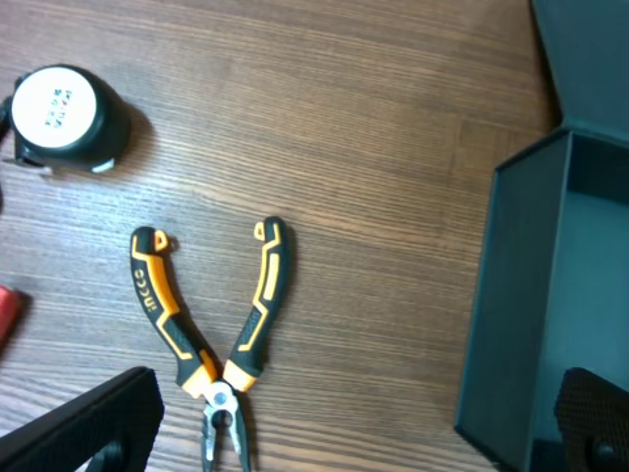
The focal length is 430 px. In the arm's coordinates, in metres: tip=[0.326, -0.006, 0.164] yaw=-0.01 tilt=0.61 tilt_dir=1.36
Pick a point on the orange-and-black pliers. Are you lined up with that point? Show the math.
Orange-and-black pliers: at (211, 386)
Where the gripper would land, going straight down: (322, 328)
Error right in the image ≈ -0.063 m
Error up in the image ≈ -0.031 m
Image right, in the arm's axes = (cos(yaw), sin(yaw)) = (cos(-0.01), sin(-0.01)) = (1.000, -0.010)
Image up, in the arm's axes = (-sin(yaw), cos(yaw)) = (0.010, 1.000)
Move = error right × image right + error up × image up = -0.063 × (1.000, -0.010) + (-0.031) × (0.010, 1.000) = (-0.063, -0.030) m
Goal = tip + move = (0.326, -0.006) + (-0.063, -0.030) = (0.263, -0.036) m
Length of the move = √((-0.063)² + (-0.030)²) = 0.070 m
Lined up (within 0.02 m)? 0.070 ≥ 0.02, so no
